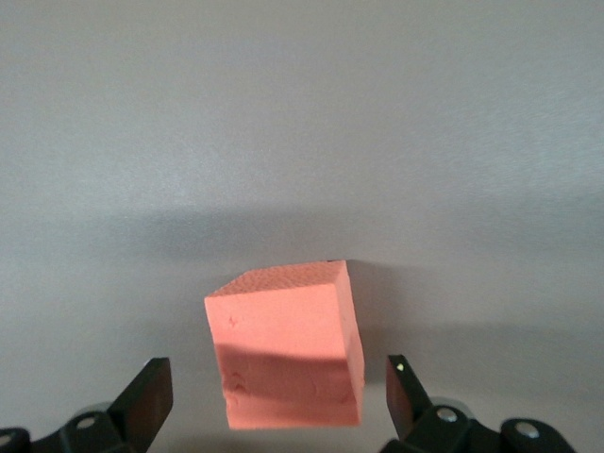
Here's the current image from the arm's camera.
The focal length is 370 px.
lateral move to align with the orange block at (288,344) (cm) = 0.4 to the right
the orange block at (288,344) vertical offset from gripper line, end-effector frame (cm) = 1.2 up
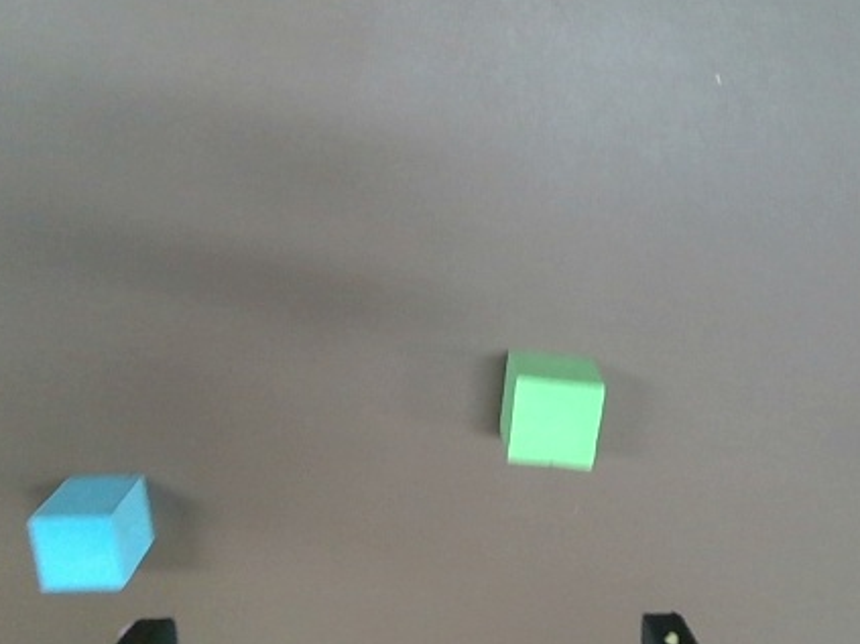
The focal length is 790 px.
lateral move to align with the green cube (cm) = 7.0 to the right
